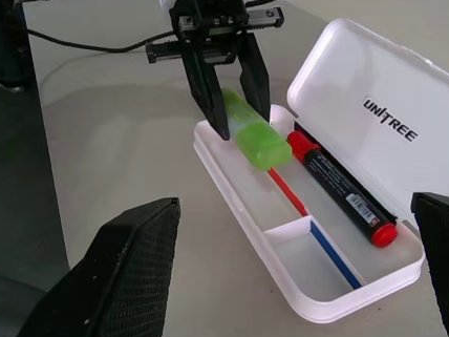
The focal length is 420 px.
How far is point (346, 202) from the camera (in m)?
0.295
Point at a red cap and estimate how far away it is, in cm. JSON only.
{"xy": [302, 146], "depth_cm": 34.3}
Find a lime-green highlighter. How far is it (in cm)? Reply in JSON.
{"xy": [260, 143], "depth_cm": 28.5}
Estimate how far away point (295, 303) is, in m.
0.239
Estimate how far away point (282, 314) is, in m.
0.240
